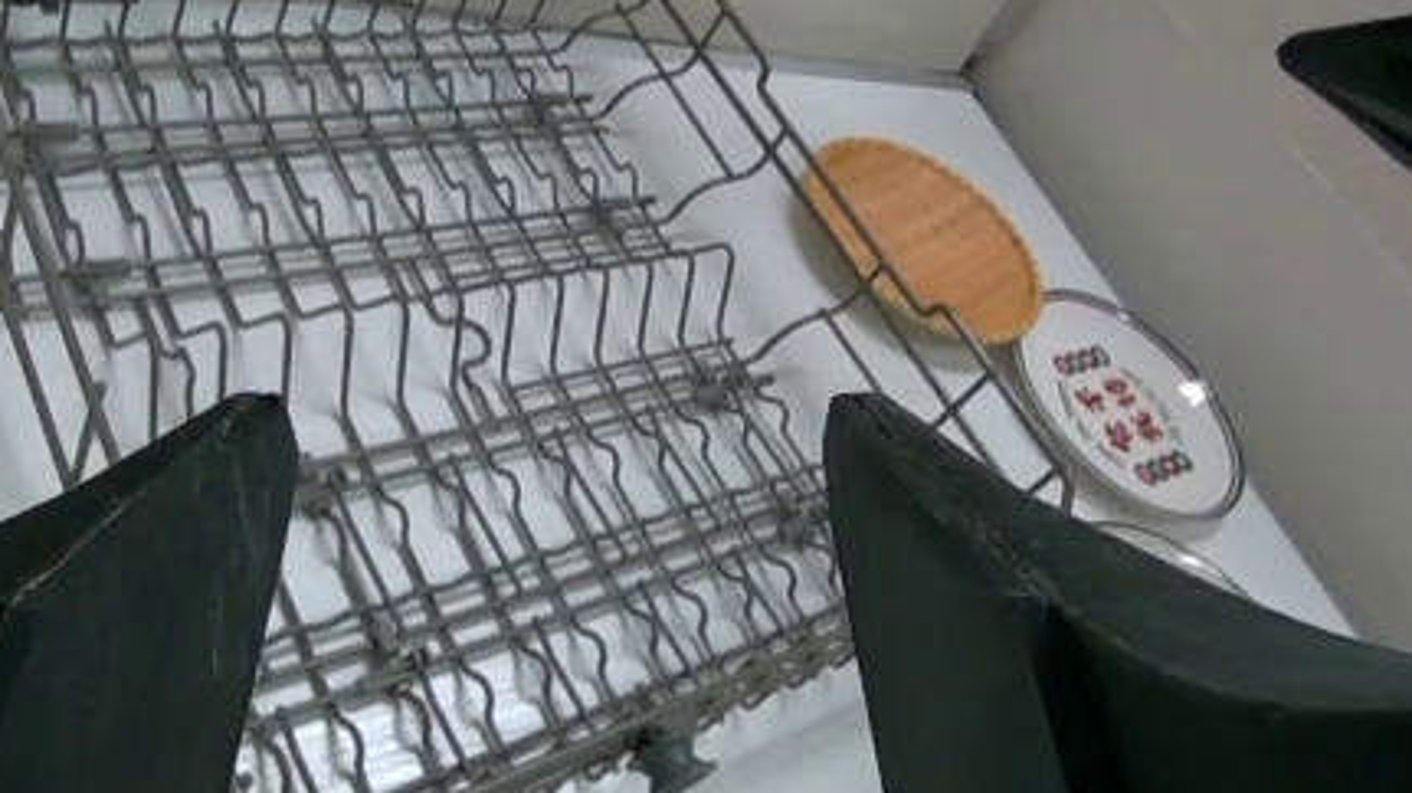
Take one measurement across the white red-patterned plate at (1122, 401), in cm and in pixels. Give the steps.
Physical size ≈ 16.7 cm
Opposite edges: (1038, 318), (1226, 505)
Apparent size = √((1226 − 1038)² + (505 − 318)²) = 265 px
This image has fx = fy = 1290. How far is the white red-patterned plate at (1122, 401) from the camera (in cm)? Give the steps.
Distance from the camera = focal length × physical size / apparent size = 1290 × 16.7 / 265 = 81.3 cm
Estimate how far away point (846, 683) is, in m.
0.602
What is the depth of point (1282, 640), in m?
0.076
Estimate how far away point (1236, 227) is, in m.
0.910
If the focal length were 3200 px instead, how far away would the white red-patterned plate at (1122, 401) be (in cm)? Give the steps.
Distance from the camera = focal length × physical size / apparent size = 3200 × 16.7 / 265 = 201.7 cm
